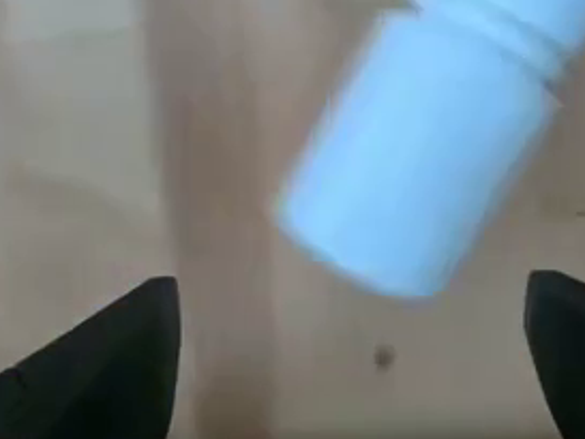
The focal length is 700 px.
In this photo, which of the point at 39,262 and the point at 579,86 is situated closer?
the point at 579,86

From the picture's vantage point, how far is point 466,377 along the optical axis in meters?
0.184

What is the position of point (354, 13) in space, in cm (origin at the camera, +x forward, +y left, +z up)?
(16.1, -1.5, 4.9)

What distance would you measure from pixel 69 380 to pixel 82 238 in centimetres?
11.4

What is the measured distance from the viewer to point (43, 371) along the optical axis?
0.074m

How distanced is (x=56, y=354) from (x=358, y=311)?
4.42 inches

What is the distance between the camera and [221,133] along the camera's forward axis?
0.562 feet

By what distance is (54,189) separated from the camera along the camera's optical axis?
178 millimetres

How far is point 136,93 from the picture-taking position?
0.558ft

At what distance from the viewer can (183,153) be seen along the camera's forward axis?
0.173 m

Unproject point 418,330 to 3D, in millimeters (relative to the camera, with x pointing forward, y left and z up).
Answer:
(182, -33, -28)

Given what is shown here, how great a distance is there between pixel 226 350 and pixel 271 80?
0.072m

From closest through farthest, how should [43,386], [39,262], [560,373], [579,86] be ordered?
[43,386] → [560,373] → [579,86] → [39,262]

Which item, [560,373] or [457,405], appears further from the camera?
[457,405]

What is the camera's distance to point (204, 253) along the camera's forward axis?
180 millimetres

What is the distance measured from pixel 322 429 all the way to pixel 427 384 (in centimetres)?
3.1

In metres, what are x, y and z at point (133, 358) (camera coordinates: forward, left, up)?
(0.084, 0.019, -0.017)

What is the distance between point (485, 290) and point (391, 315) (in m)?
0.025

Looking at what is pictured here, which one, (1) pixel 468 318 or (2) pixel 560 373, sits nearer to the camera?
(2) pixel 560 373

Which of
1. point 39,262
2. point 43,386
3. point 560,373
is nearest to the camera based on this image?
point 43,386

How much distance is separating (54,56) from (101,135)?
0.074 feet

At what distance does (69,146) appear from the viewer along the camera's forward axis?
17.5 centimetres

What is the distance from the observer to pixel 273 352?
186 millimetres
